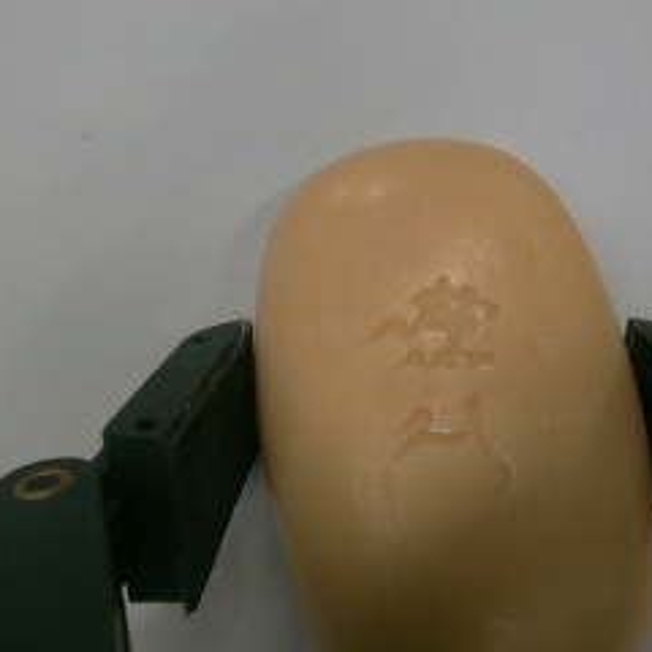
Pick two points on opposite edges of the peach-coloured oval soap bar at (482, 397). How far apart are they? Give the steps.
True span ≈ 5.2 cm
Edge pixels: (262, 415), (633, 386)
Span in pixels = √((633 - 262)² + (415 - 386)²) = 372 px
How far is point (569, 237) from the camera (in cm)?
8.7
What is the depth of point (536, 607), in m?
0.070
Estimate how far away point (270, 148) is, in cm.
12.4
